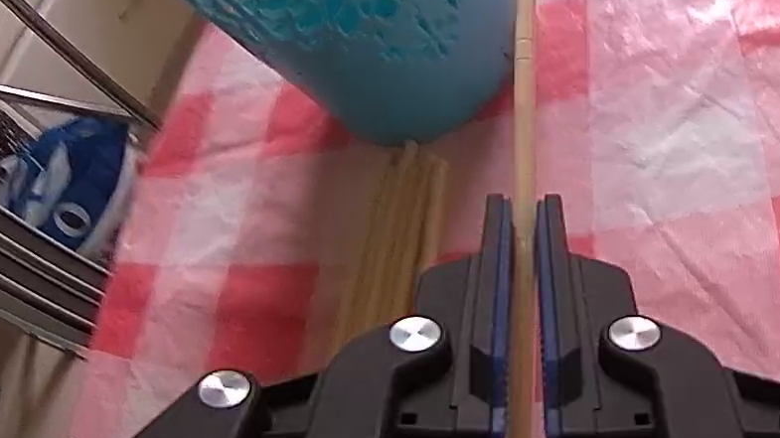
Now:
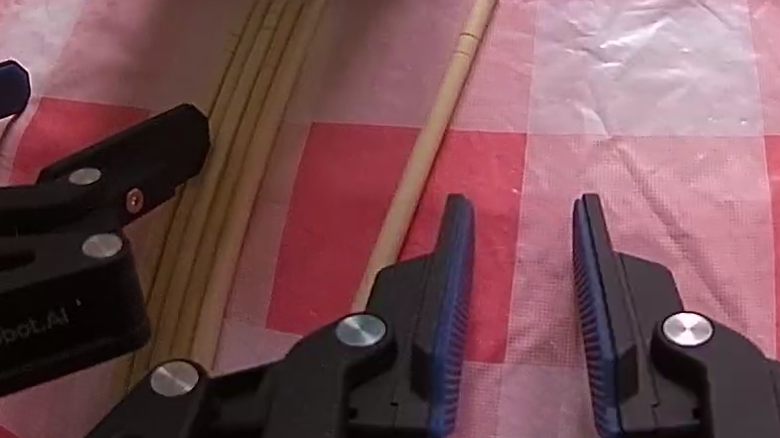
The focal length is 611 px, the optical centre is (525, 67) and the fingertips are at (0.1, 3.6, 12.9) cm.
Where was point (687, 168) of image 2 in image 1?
[712, 236]
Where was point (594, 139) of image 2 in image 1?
[642, 227]
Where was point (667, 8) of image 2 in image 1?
[688, 114]
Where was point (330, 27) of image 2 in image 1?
[443, 184]
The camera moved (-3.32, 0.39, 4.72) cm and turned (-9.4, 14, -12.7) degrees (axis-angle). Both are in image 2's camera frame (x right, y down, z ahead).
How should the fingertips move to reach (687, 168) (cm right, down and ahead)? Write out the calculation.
Match in image 1: (712, 236)
Lens distortion: small
Corrected for the turn = (712, 236) rotated by (9.4, -14, 12.7) degrees = (527, 146)
Shift in x = 527 - 687 = -160 px
Pixels from centre = 527 - 525 = 2 px
Depth = (focal length * move right - pixels from centre * move ahead) / shift = (611 * (-3.32) - 2 * 4.72) / (-160) = (-2028.52 - 9.44) / (-160) = -2037.96 / (-160) = 12.7 cm
Right of the camera = (x - centre x) * depth / focal length = (687 - 525) * 12.7 / 611 = 3.4 cm
Down from the camera = (y - centre y) * depth / focal length = (168 - 67) * 12.7 / 611 = 2.1 cm
Offset = (right, down, depth) - fingertips = (3.4, 2.1, 12.7) - (0.1, 3.6, 12.9) = (3.3, -1.5, -0.2) cm
Between the fingers? maybe
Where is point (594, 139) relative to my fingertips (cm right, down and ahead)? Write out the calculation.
Match in image 1: (642, 227)
Lens distortion: small
Corrected for the turn = (642, 227) rotated by (9.4, -14, 12.7) degrees = (465, 127)
Shift in x = 465 - 594 = -129 px
Pixels from centre = 465 - 525 = -60 px
Depth = (focal length * move right - pixels from centre * move ahead) / shift = (611 * (-3.32) - (-60) * 4.72) / (-129) = (-2028.52 - (-283.2)) / (-129) = -1745.32 / (-129) = 13.5 cm
Right of the camera = (x - centre x) * depth / focal length = (594 - 525) * 13.5 / 611 = 1.5 cm
Down from the camera = (y - centre y) * depth / focal length = (139 - 67) * 13.5 / 611 = 1.6 cm
Offset = (right, down, depth) - fingertips = (1.5, 1.6, 13.5) - (0.1, 3.6, 12.9) = (1.4, -2.0, 0.6) cm
Between the fingers? maybe
